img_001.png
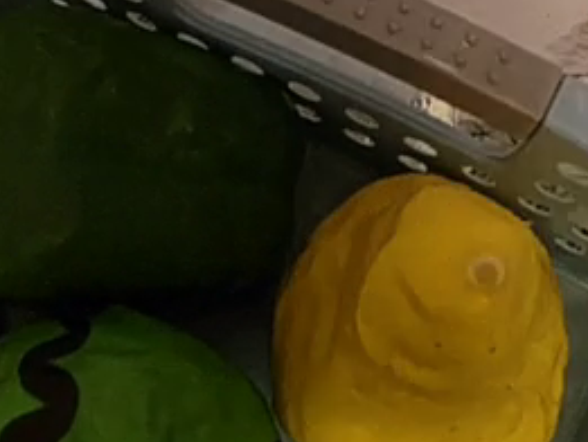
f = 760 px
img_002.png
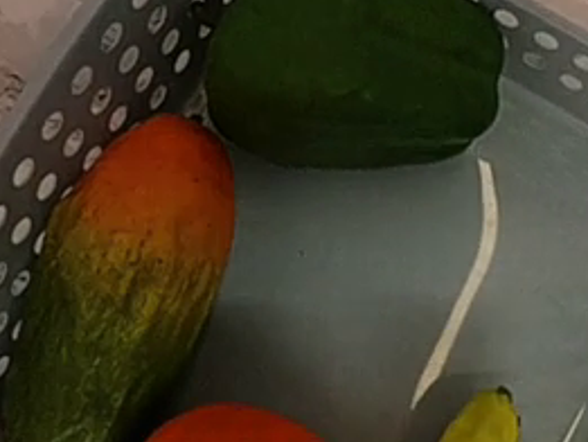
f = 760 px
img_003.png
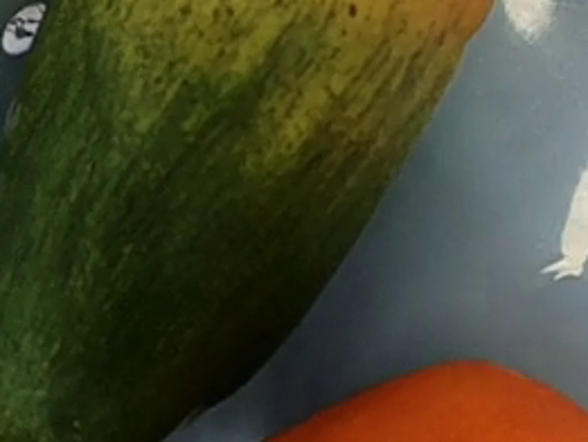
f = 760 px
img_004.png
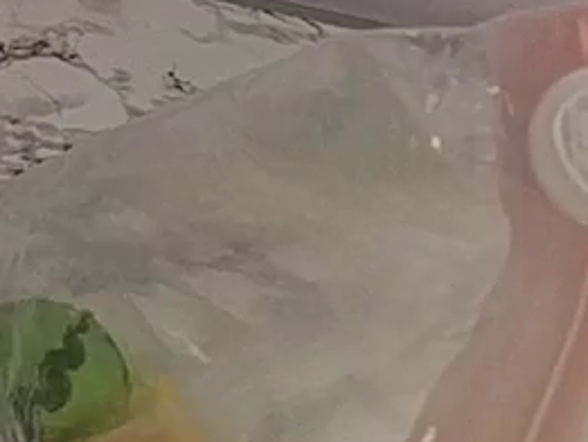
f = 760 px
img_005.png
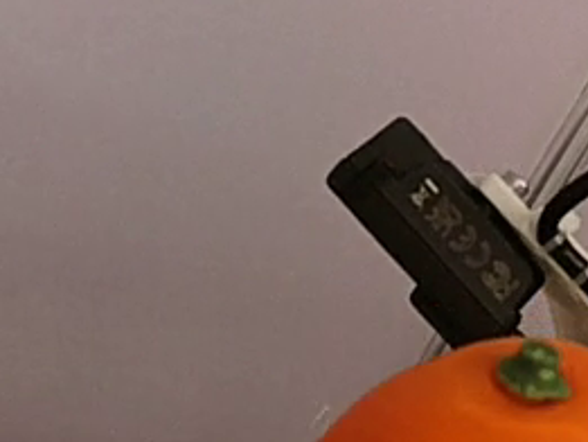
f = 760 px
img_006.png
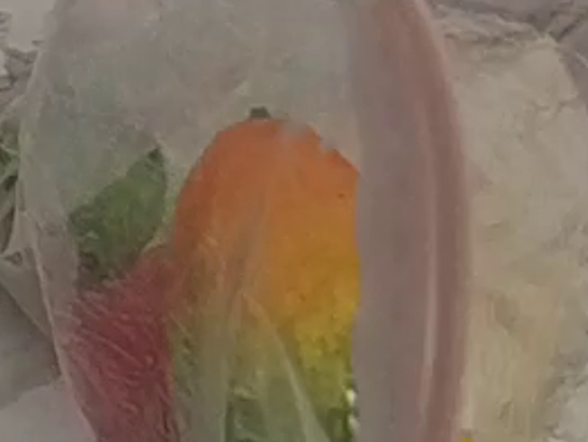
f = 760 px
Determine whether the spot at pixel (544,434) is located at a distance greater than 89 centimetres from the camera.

no

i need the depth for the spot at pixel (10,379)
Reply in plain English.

30.5 centimetres from the camera.

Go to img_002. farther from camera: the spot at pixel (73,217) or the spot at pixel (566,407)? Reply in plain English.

The spot at pixel (566,407) is deeper.

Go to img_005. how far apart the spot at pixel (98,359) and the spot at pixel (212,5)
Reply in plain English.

Roughly 28.8 centimetres.

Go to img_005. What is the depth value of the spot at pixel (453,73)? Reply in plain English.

Roughly 63.4 centimetres from the viewpoint.

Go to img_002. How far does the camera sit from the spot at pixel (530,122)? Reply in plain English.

Close to 26.2 centimetres.

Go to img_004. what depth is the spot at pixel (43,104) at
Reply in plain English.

Maybe 43.5 centimetres.

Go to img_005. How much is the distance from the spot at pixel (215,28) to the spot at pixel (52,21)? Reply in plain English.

Estimated: 11.4 centimetres.

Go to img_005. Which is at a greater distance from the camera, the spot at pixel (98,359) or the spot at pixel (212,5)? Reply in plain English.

Probably the spot at pixel (98,359).

